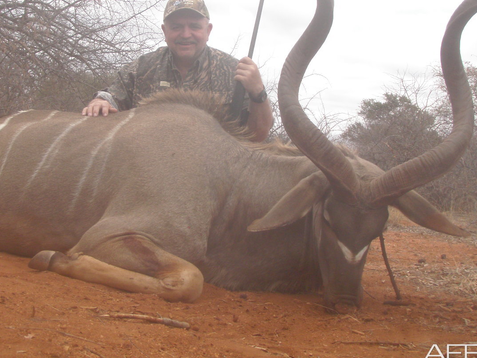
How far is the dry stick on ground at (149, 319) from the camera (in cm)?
219.1
